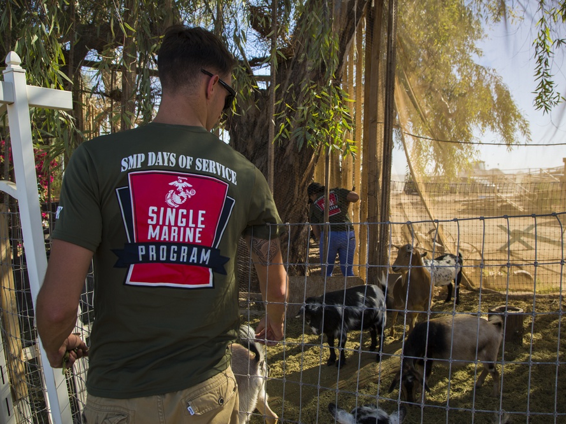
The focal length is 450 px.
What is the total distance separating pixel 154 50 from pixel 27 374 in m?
2.62

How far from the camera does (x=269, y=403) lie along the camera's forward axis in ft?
12.9

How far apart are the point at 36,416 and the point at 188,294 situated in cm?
218

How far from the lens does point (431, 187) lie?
7083 mm

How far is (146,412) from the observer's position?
1.33 m

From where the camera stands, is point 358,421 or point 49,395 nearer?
point 49,395

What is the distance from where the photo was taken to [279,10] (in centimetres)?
513

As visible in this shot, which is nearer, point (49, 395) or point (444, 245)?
point (49, 395)

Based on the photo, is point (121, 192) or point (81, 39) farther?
point (81, 39)

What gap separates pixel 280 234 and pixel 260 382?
75.1 inches

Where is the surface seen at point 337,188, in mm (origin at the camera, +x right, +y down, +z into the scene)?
(786, -341, 6442)

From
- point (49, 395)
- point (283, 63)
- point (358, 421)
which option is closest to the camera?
point (49, 395)

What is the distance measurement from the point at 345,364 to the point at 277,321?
124 inches

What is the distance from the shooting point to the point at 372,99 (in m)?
5.78

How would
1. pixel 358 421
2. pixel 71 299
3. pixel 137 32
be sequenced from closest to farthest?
pixel 71 299 → pixel 358 421 → pixel 137 32

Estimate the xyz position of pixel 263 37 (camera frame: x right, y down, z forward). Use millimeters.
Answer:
(-283, -2535, 6467)

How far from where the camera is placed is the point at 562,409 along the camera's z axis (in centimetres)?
359

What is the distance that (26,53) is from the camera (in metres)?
3.27

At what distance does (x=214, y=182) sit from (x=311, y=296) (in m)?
4.10

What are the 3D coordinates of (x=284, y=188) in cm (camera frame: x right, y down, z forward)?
(2, -36, 691)

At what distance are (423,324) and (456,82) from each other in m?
4.20

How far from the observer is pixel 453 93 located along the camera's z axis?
21.8ft

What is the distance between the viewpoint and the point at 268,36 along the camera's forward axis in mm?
4377
